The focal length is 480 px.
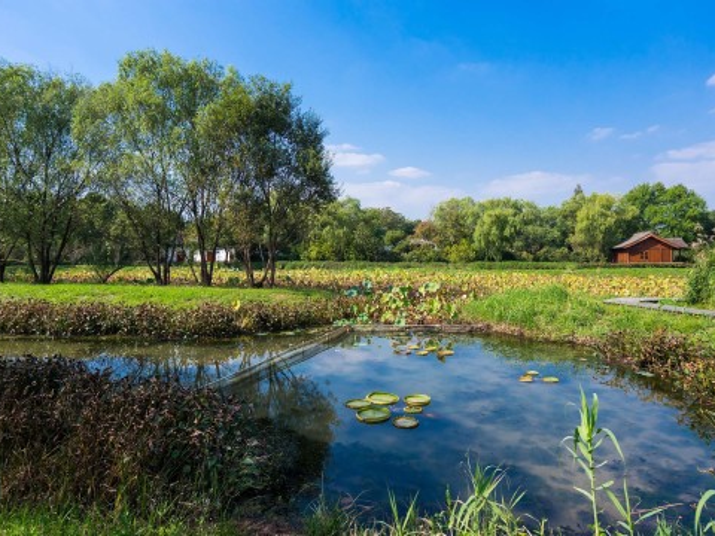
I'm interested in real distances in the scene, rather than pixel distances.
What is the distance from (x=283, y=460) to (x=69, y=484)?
212 cm

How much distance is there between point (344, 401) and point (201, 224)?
16891 mm

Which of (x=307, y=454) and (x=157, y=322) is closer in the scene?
(x=307, y=454)

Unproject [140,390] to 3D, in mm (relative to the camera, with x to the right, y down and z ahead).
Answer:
(-2070, 1174, 4644)

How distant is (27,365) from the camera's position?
19.0ft

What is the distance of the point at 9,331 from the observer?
503 inches

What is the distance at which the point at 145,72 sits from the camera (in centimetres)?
2120

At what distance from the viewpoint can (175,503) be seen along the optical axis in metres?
3.78

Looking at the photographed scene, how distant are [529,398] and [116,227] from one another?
22.3 metres

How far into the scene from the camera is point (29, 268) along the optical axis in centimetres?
3208

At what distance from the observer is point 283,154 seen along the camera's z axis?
20285 millimetres

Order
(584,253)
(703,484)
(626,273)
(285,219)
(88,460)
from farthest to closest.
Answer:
(584,253)
(626,273)
(285,219)
(703,484)
(88,460)

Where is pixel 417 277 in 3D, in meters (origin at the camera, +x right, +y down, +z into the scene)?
(3.23, 0.52, 25.84)

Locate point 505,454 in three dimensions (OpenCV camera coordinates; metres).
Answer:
(1.67, 2.10, 5.42)

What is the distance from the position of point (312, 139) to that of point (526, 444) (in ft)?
57.3

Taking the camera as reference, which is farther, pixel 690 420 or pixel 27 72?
pixel 27 72

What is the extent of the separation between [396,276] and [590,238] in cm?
4431

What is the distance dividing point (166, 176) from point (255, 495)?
19.5 m

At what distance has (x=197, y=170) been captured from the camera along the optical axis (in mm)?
20638

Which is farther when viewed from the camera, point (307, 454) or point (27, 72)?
point (27, 72)

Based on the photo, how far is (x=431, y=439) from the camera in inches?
230

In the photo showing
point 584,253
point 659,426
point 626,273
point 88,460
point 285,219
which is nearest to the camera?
point 88,460

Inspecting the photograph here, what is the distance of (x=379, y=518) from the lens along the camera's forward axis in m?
4.18
